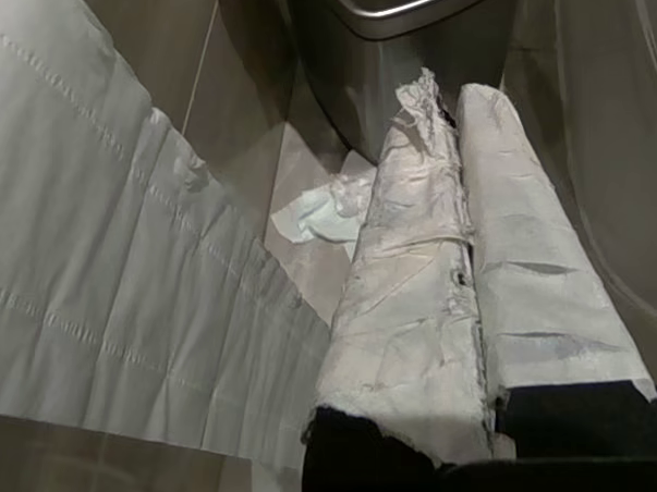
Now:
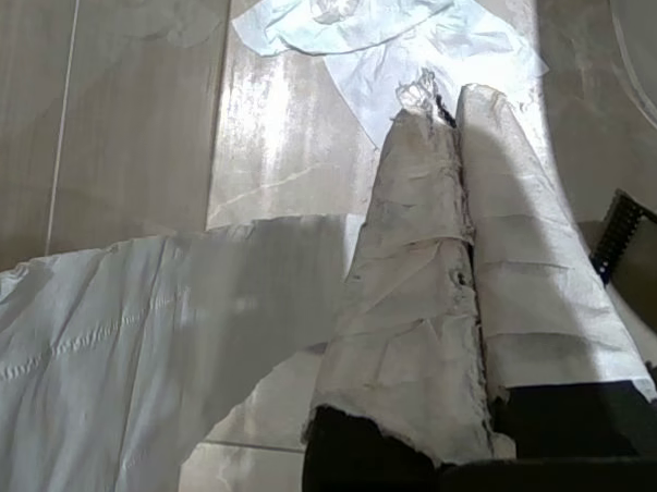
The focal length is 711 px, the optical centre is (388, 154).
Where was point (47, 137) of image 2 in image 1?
hidden
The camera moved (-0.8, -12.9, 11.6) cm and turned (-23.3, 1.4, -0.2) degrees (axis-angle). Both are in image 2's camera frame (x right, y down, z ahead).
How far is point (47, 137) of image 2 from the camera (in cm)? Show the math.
Same point in image 1: hidden, so can't triangulate
Depth by eye ≈ 34.7 cm
